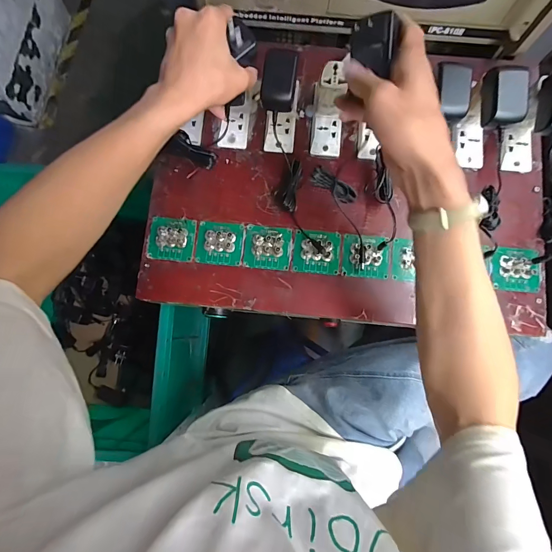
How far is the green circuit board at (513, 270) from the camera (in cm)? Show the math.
Edge pixels: (490, 270), (542, 270)
True size ≈ 7.3 cm
Size in the image = 542 - 490 = 52 px
Focal length ≈ 330 px
Depth = focal length · true size / size in the image = 330 · 7.3 / 52 = 46.3 cm
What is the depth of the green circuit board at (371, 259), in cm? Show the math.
Edge pixels: (342, 256), (390, 256)
True size ≈ 6.8 cm
Size in the image = 390 - 342 = 48 px
Depth = focal length · true size / size in the image = 330 · 6.8 / 48 = 46.8 cm
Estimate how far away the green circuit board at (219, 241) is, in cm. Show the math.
Edge pixels: (196, 243), (243, 243)
True size ≈ 6.9 cm
Size in the image = 243 - 196 = 47 px
Depth = focal length · true size / size in the image = 330 · 6.9 / 47 = 48.4 cm
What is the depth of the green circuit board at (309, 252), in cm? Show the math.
Edge pixels: (292, 253), (340, 253)
True size ≈ 6.9 cm
Size in the image = 340 - 292 = 48 px
Depth = focal length · true size / size in the image = 330 · 6.9 / 48 = 47.4 cm
